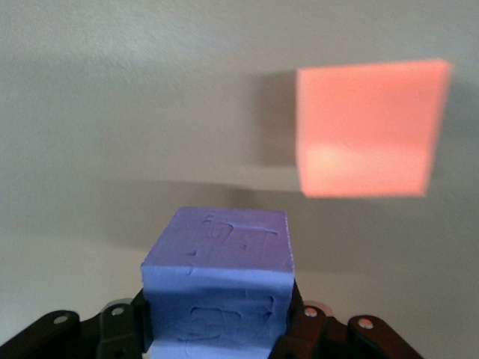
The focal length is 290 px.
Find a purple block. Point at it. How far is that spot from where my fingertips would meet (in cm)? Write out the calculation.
Where the fingertips would meet: at (223, 292), depth ≈ 16.4 cm
Purple block: at (218, 268), depth ≈ 11.4 cm
Ahead = object depth - fingertip depth = 11.4 - 16.4 = -5.0 cm
Right of the fingertips ≈ 0.1 cm
Down from the fingertips ≈ -2.8 cm
Total distance = sqrt(ahead^2 + right^2 + down^2) = sqrt((-5.0)^2 + 0.1^2 + (-2.8)^2) = 5.7 cm
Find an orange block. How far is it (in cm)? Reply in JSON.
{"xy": [368, 119], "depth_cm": 13.0}
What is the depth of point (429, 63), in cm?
17.1
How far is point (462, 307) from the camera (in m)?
0.228
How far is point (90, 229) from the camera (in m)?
0.244
